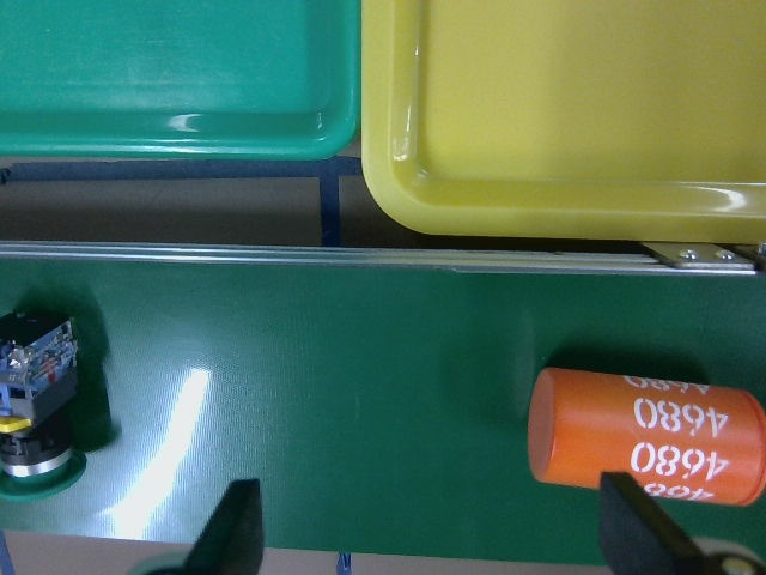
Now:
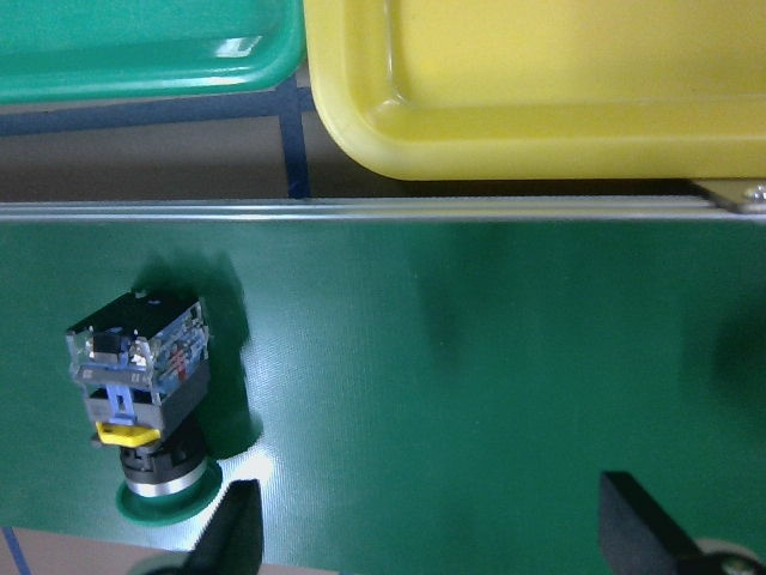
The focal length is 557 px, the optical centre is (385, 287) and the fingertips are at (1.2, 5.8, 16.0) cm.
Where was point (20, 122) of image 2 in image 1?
[78, 170]
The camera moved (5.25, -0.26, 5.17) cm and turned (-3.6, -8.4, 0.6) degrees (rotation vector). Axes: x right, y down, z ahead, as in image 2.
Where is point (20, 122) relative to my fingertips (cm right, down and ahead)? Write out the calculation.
Match in image 1: (78, 170)
Lens distortion: small
Corrected for the turn = (78, 170) rotated by (3.6, 8.4, -0.6) degrees = (172, 145)
Shift in x = 172 - 20 = 152 px
Pixels from centre = 172 - 385 = -213 px
Depth = (focal length * move right - pixels from centre * move ahead) / shift = (557 * 5.25 - (-213) * 5.17) / 152 = (2924.25 - (-1101.21)) / 152 = 4025.46 / 152 = 26.5 cm
Right of the camera = (x - centre x) * depth / focal length = (20 - 385) * 26.5 / 557 = -17.4 cm
Down from the camera = (y - centre y) * depth / focal length = (122 - 287) * 26.5 / 557 = -7.9 cm
Offset = (right, down, depth) - fingertips = (-17.4, -7.9, 26.5) - (1.2, 5.8, 16.0) = (-18.6, -13.7, 10.5) cm
Between the fingers? no
